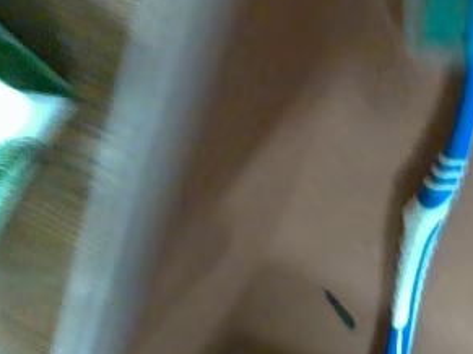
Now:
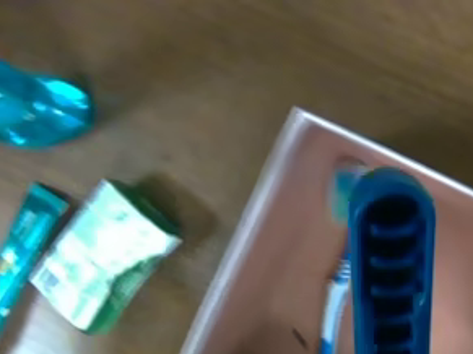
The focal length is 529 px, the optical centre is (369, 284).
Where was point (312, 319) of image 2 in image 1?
[367, 274]
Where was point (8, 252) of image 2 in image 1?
out of view
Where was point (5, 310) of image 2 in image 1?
out of view
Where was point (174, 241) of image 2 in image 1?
[58, 107]
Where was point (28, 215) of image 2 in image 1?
out of view
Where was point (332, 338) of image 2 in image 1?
[408, 315]
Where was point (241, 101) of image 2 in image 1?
out of view
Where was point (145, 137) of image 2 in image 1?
out of view
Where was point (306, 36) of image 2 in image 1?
out of view
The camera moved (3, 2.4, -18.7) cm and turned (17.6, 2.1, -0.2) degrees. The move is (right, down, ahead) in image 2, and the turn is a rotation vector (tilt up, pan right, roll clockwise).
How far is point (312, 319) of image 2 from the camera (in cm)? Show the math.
Same point in image 1: (367, 274)
Lens distortion: small
Without the rotation = (367, 274) rotated by (-17.6, -2.1, 0.2) degrees = (347, 441)
Disparity in y = 441 - 319 = 122 px
Pixels from centre = 441 - 284 = 157 px
Depth = (focal length * move down - pixels from centre * move ahead) / disparity = (529 * 2.4 - 157 * (-18.7)) / 122 = (1269.6 - (-2935.9)) / 122 = 4205.5 / 122 = 34.5 cm
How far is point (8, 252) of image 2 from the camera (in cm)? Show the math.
Same point in image 1: out of view, so can't triangulate
Depth by eye ≈ 36.2 cm
